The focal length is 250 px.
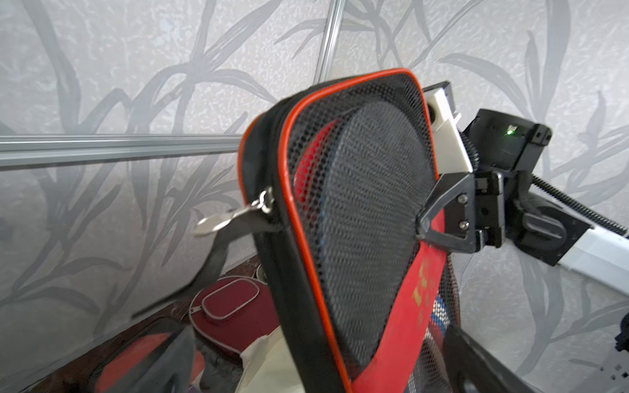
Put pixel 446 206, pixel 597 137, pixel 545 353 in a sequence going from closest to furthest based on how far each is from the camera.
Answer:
pixel 446 206 < pixel 597 137 < pixel 545 353

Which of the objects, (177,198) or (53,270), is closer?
(53,270)

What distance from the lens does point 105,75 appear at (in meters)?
0.386

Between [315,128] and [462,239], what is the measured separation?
0.171m

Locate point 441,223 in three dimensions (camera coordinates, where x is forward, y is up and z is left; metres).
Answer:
(0.214, -0.022, -0.110)

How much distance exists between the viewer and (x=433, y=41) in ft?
2.114

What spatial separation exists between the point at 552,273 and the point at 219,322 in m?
0.802

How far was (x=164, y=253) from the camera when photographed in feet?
1.945

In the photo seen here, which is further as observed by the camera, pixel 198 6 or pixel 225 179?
pixel 225 179

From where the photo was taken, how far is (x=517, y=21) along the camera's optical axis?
0.551 m

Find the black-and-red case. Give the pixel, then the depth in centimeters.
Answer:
(359, 227), 12.8 centimeters

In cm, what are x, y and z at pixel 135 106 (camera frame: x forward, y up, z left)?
(43.4, 14.6, 30.9)

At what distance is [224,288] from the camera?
64.2 centimetres

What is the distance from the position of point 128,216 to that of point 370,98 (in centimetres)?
54.2

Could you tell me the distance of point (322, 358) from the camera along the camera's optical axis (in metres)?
0.110

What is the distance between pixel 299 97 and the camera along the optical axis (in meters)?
0.107

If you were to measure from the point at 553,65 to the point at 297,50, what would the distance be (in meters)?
0.604

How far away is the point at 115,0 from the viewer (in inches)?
14.33
